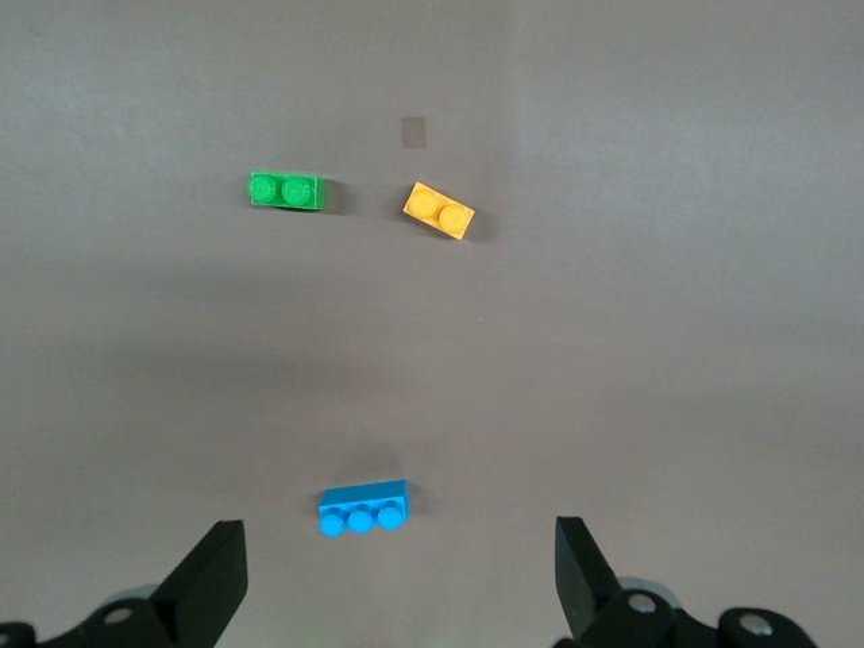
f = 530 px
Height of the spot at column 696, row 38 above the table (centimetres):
0.0
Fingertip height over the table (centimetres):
40.4
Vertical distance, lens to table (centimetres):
55.0
